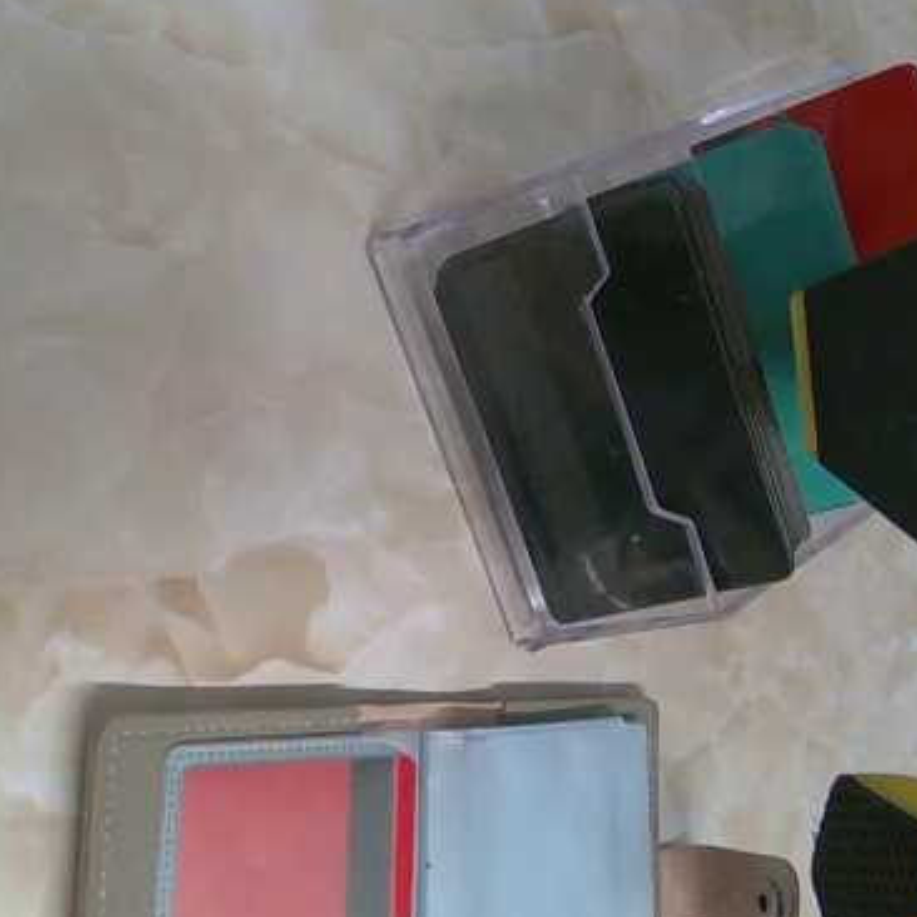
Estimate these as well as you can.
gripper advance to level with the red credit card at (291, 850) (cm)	6.7
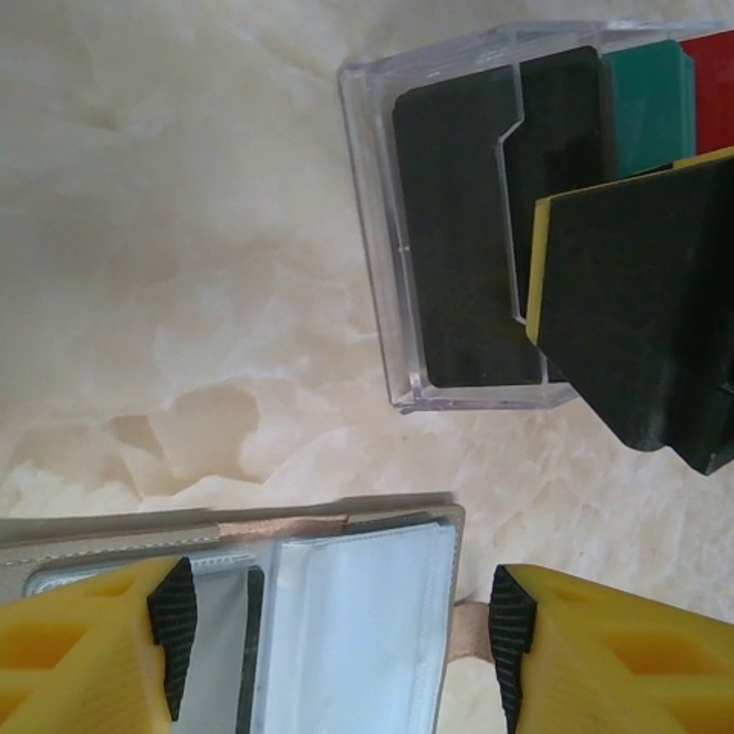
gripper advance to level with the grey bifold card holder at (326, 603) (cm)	5.6
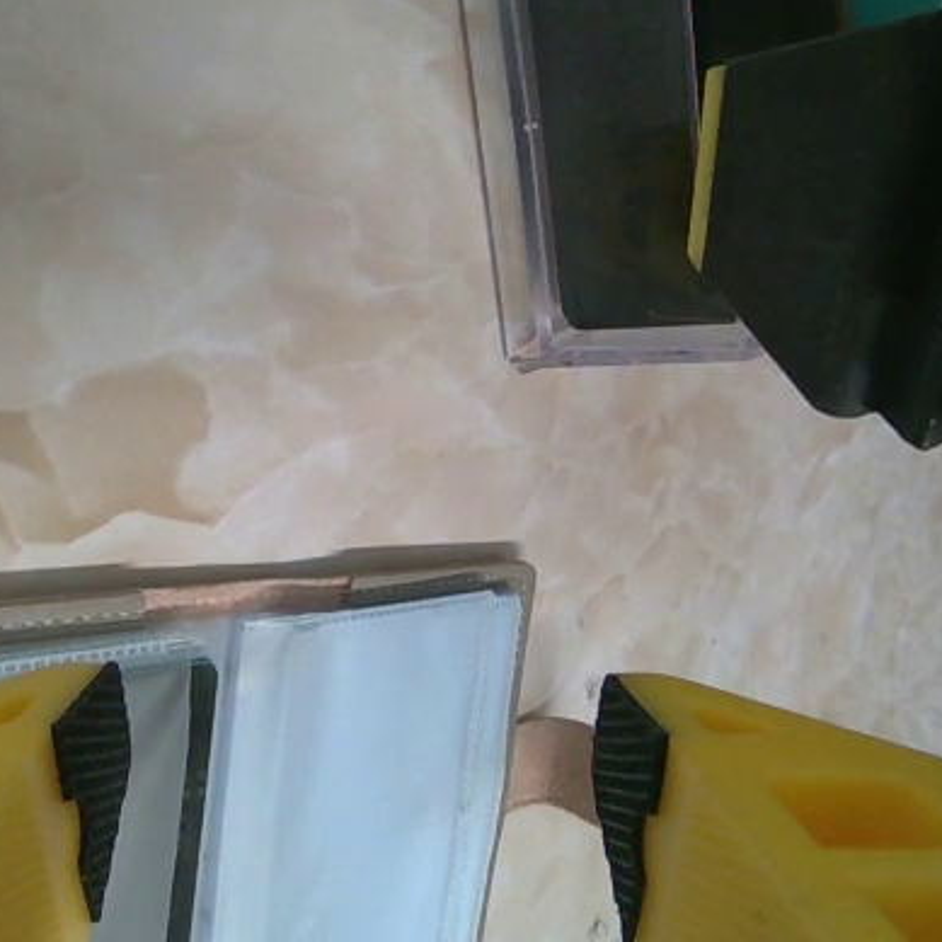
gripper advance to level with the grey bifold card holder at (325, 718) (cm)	5.7
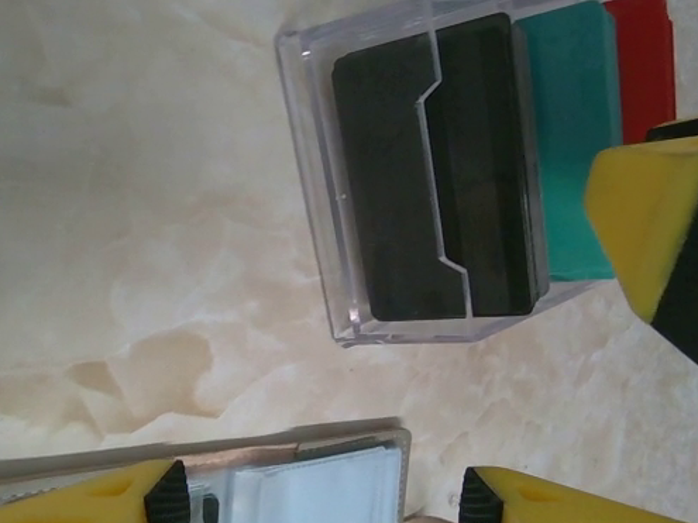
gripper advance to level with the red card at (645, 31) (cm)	13.8
